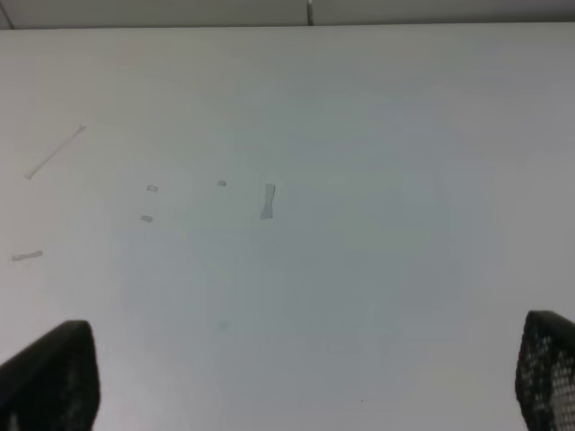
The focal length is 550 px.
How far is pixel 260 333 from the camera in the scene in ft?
1.29

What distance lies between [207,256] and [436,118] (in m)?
0.26

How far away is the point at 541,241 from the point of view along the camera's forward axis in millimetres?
423

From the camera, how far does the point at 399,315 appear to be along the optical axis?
0.39 m

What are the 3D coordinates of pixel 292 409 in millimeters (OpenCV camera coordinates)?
(2, 125, 355)

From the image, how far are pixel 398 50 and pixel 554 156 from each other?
0.683 ft

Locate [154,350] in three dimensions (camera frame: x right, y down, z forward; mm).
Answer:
(-96, 96, 391)

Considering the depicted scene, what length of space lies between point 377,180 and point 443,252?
3.65 inches

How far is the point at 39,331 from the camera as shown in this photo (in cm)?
41.1

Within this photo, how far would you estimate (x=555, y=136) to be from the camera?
19.53 inches

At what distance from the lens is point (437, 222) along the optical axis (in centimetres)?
44.4

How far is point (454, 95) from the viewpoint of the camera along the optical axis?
54.6cm

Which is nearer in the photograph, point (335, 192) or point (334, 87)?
point (335, 192)

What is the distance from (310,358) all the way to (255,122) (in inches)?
10.22

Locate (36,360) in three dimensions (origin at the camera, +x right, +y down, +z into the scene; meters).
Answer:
(-0.041, 0.023, 0.089)

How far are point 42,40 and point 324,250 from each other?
1.546 ft

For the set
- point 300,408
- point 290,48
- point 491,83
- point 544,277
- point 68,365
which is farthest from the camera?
point 290,48

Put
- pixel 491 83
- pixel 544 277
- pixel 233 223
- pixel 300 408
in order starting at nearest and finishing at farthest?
1. pixel 300 408
2. pixel 544 277
3. pixel 233 223
4. pixel 491 83

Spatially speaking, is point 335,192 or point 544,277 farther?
point 335,192

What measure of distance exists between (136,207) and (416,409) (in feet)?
0.94

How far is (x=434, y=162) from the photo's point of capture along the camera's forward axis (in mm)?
489

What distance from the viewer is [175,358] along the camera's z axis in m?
0.39

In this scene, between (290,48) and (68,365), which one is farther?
(290,48)
